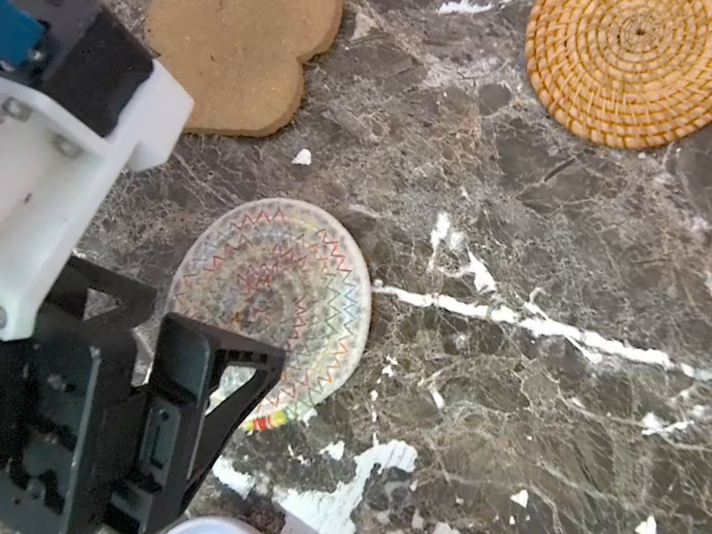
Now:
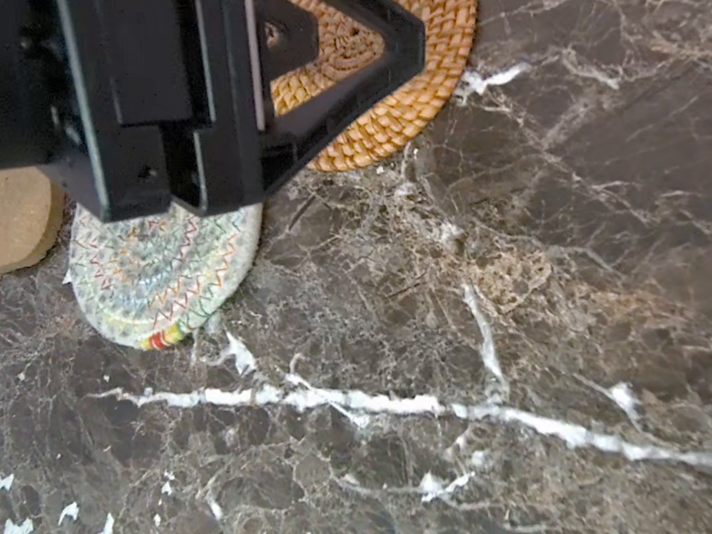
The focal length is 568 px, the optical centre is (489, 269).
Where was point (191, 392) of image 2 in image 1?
[425, 294]
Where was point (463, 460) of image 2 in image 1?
[684, 409]
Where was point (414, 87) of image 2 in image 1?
[691, 97]
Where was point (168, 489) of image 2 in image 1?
[389, 371]
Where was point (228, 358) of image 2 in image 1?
[467, 274]
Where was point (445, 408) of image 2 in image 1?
[674, 365]
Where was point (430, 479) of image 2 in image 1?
[652, 417]
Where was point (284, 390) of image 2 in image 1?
[521, 315]
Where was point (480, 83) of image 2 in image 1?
out of view
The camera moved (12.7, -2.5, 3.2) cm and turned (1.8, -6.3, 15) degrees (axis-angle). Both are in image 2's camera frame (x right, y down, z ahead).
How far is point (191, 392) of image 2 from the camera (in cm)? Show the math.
Same point in image 1: (425, 294)
Lens distortion: small, but non-square pixels can throw off triangulation
Depth ≈ 23.6 cm
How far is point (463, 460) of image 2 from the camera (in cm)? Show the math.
Same point in image 1: (684, 409)
Lens distortion: small, but non-square pixels can throw off triangulation
Depth ≈ 19.1 cm
